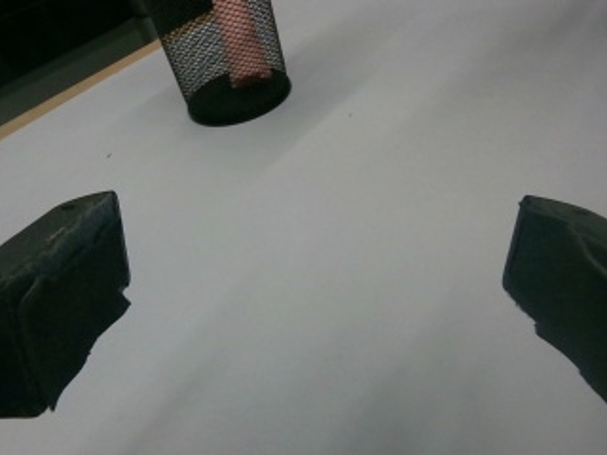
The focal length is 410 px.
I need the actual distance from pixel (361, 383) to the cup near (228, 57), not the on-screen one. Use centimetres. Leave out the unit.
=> 23.4
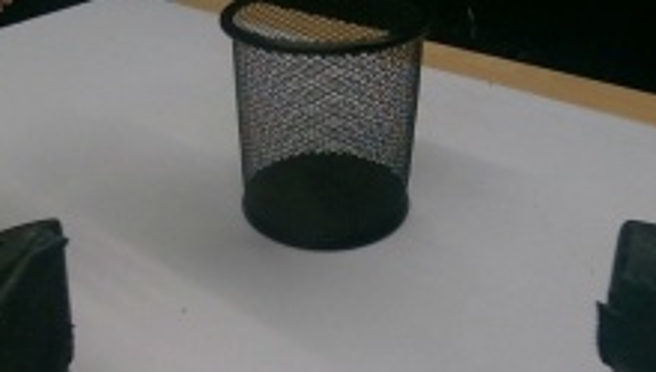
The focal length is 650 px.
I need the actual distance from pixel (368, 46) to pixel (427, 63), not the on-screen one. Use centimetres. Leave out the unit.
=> 29.8
